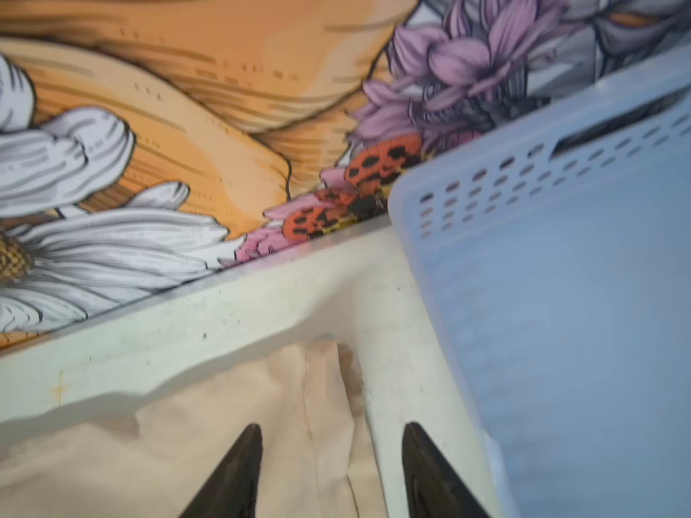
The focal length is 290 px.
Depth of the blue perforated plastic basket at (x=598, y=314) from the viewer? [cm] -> 19.1 centimeters.
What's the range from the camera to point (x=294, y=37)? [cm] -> 11.7 centimeters.
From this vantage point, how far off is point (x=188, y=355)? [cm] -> 25.3 centimeters.
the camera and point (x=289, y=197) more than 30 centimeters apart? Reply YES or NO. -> NO.
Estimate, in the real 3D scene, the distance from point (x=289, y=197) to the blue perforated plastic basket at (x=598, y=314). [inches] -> 8.5 inches.
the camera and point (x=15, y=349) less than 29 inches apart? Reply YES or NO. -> YES.
